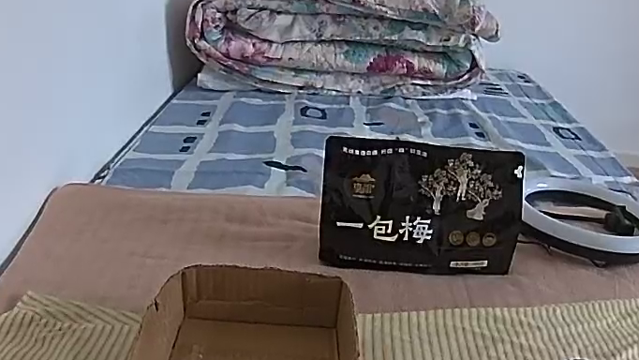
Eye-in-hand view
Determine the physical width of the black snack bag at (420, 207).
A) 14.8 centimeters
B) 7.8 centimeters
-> A)
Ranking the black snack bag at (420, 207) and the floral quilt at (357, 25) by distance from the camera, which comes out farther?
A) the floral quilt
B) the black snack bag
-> A)
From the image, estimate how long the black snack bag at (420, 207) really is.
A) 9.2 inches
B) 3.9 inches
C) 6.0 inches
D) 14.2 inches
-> A)
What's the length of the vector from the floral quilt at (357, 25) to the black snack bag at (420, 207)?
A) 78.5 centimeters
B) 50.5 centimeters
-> A)
